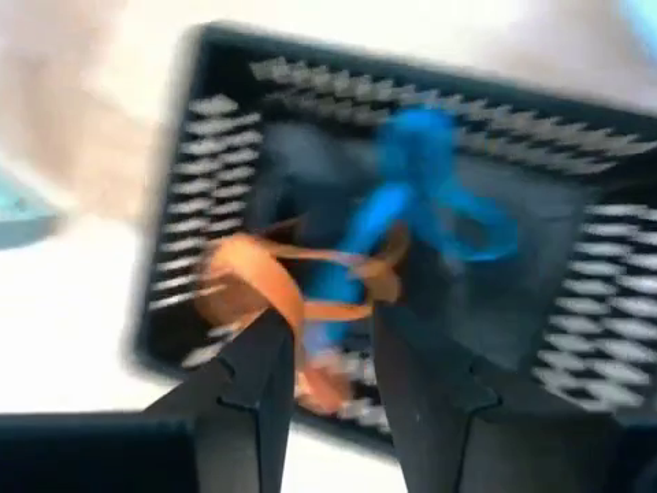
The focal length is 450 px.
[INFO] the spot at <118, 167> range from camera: 8 inches
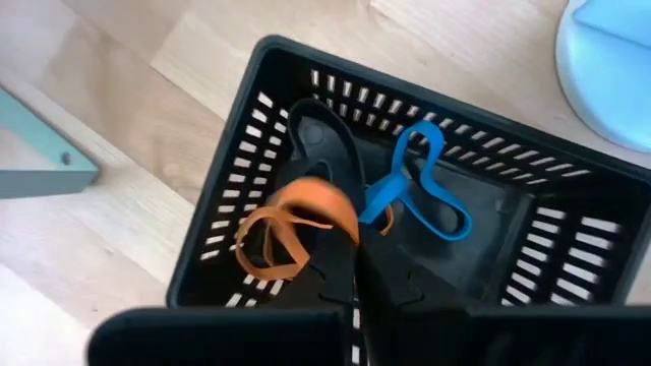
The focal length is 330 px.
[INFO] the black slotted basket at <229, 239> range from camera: 6 inches
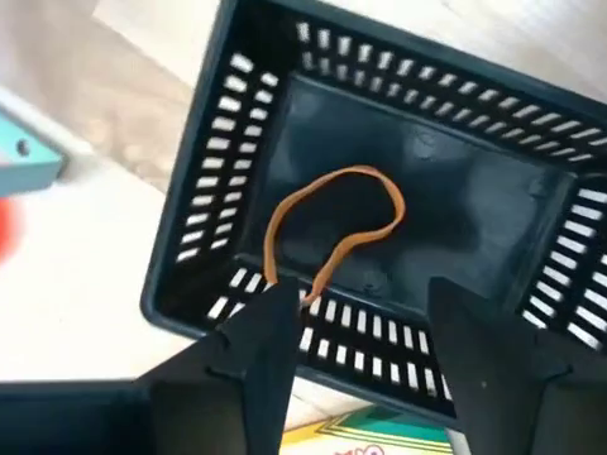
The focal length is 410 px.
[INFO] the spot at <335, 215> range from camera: 7 inches
